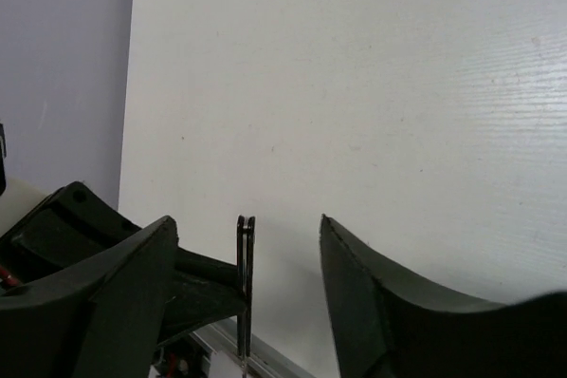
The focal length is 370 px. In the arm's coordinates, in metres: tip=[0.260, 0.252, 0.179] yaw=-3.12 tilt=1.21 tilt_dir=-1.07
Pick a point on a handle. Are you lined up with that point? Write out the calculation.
Handle: pixel (246, 265)
Where the gripper would land if lowered straight down: (441, 225)
Offset right in the image ≈ -0.037 m
Offset up in the image ≈ -0.020 m
Image right, in the arm's axes = (cos(yaw), sin(yaw)) = (cos(-3.12), sin(-3.12)) = (-1.000, -0.022)
Image up, in the arm's axes = (-sin(yaw), cos(yaw)) = (0.022, -1.000)
Move = offset right × image right + offset up × image up = -0.037 × (-1.000, -0.022) + (-0.020) × (0.022, -1.000) = (0.037, 0.021) m
Goal = tip + move = (0.260, 0.252) + (0.037, 0.021) = (0.297, 0.273) m
Length of the move = √(0.037² + 0.021²) = 0.043 m
Lined up (within 0.02 m)? 0.043 ≥ 0.02, so no
